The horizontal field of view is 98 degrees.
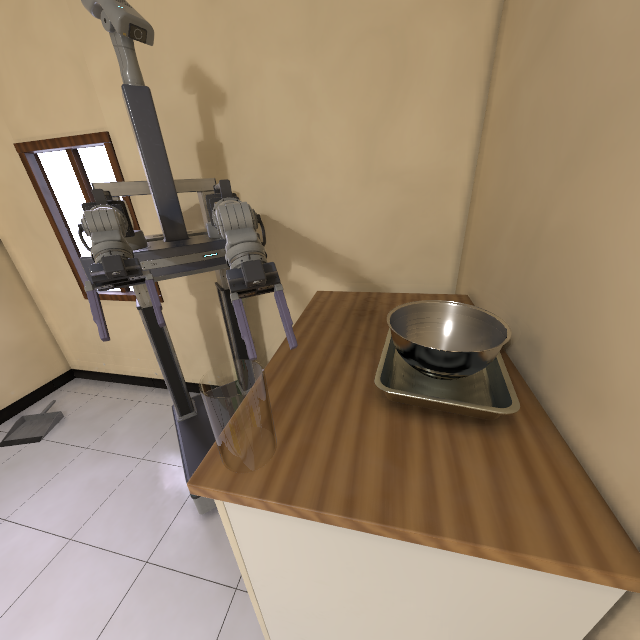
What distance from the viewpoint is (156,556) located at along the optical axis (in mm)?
1132

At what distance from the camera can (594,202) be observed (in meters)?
0.447

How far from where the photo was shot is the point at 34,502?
1.365m

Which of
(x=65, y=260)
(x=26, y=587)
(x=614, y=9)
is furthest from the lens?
(x=65, y=260)

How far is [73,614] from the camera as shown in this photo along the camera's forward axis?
3.239 feet

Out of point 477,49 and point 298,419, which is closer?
point 298,419

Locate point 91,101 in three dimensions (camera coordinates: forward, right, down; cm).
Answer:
(130.7, -107.9, -103.2)

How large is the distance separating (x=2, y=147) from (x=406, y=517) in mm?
2504

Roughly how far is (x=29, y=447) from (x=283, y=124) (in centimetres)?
232.0

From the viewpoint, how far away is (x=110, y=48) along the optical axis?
3.910 ft

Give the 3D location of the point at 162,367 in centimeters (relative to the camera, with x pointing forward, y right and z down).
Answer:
(131.0, -74.6, 22.5)

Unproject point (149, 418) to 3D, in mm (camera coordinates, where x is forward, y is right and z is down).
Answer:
(1836, -1132, 654)

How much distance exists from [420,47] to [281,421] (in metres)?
1.309

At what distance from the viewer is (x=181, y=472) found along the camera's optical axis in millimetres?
1467

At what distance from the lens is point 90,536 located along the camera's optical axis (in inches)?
47.75

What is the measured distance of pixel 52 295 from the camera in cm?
194.6

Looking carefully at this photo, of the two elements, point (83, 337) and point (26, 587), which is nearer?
point (26, 587)

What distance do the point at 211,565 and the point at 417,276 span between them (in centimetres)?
149.8

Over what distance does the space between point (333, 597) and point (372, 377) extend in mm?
432

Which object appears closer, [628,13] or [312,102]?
[628,13]

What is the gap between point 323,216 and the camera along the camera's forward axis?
4.260 feet

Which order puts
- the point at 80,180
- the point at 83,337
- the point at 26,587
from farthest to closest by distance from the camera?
the point at 83,337
the point at 80,180
the point at 26,587

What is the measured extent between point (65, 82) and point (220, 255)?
1.229 m
